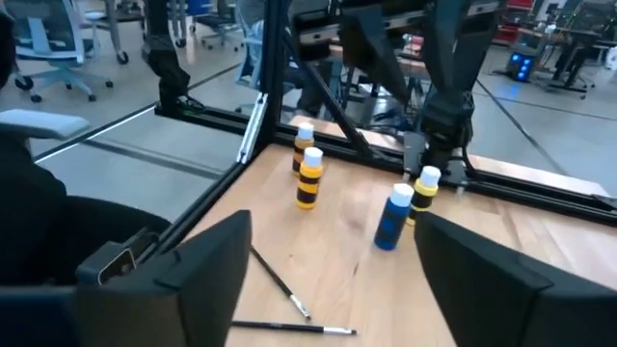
1. If the image were flipped left-to-right, on which side of the blue bottle @ (394, 216) would the brush @ (280, 282) be, right or left?
[1] right
[2] left
[1] right
2. Exchanging the brush @ (280, 282) with the blue bottle @ (394, 216), does the brush @ (280, 282) travel toward the image's right or left side?
[1] left
[2] right
[2] right
